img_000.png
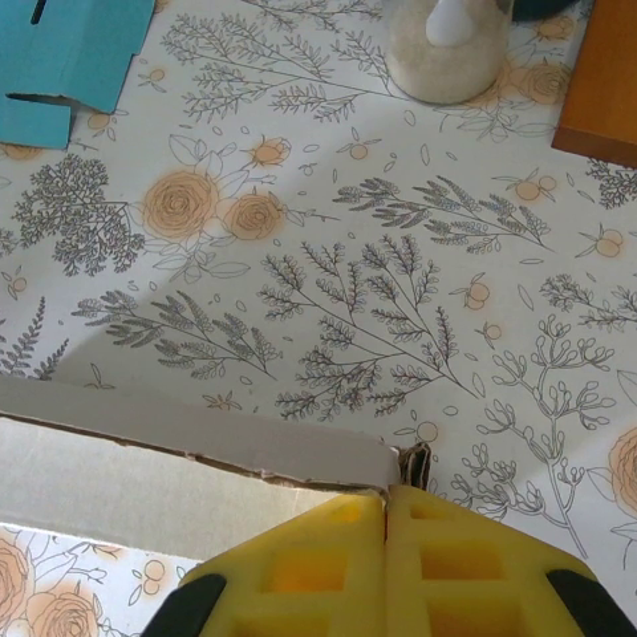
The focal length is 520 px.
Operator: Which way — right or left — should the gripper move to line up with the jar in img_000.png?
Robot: right
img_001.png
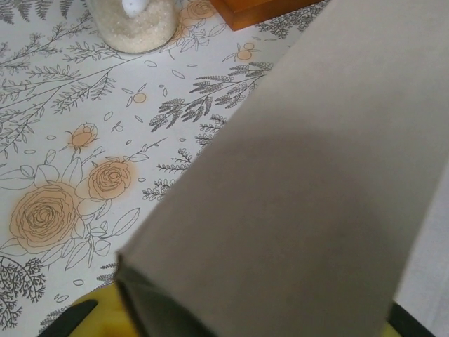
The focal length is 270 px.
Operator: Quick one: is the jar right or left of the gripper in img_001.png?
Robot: left
